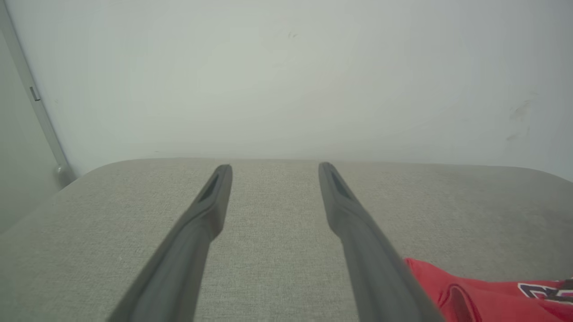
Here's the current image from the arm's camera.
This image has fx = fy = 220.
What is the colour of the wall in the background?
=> White or pale grey
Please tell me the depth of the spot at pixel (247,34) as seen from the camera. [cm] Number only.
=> 52.0
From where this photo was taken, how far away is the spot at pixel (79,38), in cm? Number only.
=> 49.7
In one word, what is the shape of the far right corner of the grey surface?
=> Rounded
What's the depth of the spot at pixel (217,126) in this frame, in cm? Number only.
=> 62.2
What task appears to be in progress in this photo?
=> The gripper appears to be approaching a red fabric item, possibly to pick it up or handle it.
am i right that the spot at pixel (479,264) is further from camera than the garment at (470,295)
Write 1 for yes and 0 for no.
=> 1
